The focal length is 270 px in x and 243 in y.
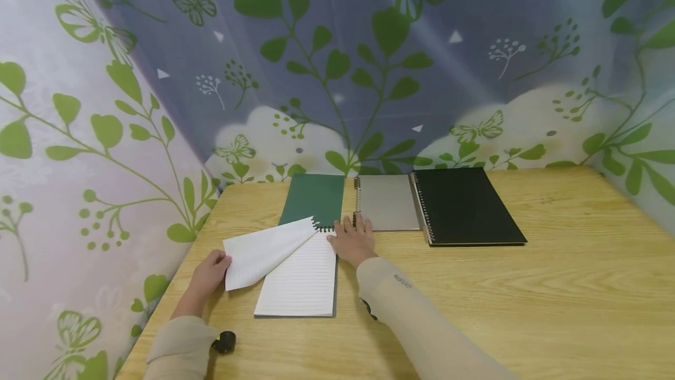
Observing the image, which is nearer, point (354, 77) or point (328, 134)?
point (354, 77)

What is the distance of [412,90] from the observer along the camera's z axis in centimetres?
54.4

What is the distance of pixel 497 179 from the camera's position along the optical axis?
67.4 centimetres

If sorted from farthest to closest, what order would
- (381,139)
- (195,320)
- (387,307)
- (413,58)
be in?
(381,139) > (413,58) > (195,320) > (387,307)

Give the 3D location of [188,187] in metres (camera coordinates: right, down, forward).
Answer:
(-0.354, -0.007, 0.633)

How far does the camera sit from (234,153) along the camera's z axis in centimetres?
72.9

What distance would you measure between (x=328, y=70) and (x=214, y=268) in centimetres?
48.9

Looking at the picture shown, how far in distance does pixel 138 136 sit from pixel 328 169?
16.98 inches

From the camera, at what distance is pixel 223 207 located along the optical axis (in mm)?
743

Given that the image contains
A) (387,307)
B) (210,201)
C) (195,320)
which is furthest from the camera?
(210,201)

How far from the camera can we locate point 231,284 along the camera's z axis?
1.625 feet

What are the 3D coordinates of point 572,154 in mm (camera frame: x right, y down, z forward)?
(575, -96, 650)

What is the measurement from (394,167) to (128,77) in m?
0.612

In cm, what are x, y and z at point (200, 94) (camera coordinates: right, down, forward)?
(-31.7, -24.6, 61.3)

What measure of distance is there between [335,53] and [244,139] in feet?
1.098

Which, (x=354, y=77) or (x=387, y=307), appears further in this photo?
(x=354, y=77)

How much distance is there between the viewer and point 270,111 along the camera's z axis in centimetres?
61.9

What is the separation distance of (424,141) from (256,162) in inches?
17.74

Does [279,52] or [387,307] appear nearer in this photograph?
[387,307]

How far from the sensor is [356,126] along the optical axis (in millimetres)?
626

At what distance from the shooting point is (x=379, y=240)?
573 mm

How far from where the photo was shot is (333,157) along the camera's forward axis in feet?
2.323

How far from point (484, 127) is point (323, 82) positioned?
0.373m
